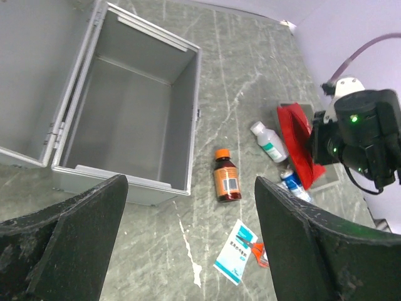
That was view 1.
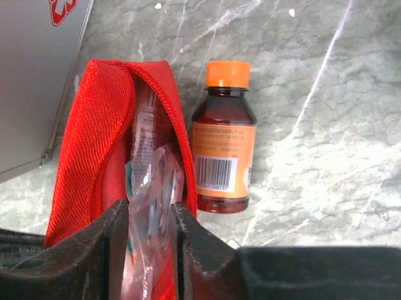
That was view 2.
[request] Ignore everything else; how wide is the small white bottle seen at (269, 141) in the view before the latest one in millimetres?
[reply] About 46 mm across.
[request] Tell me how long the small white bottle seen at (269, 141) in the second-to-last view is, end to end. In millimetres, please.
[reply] That's around 107 mm.
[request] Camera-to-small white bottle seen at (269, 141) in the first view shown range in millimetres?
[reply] The depth is 544 mm.
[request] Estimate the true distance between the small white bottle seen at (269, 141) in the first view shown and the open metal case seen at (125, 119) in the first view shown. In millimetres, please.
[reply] Around 309 mm.
